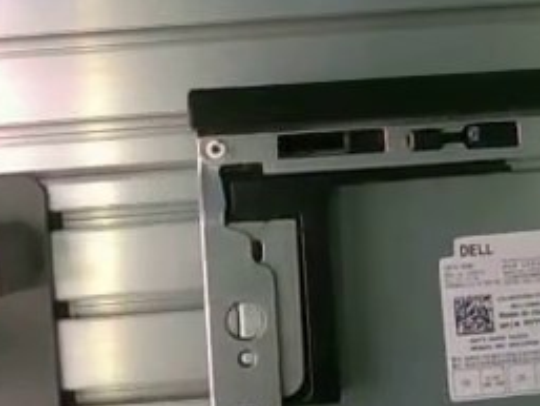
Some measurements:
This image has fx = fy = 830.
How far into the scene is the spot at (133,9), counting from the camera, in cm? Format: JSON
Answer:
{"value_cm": 37.3}
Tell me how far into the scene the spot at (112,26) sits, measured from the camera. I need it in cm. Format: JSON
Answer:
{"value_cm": 37.3}
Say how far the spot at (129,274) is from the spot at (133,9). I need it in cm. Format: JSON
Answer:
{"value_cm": 11.8}
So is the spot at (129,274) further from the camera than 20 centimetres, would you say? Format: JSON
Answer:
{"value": true}
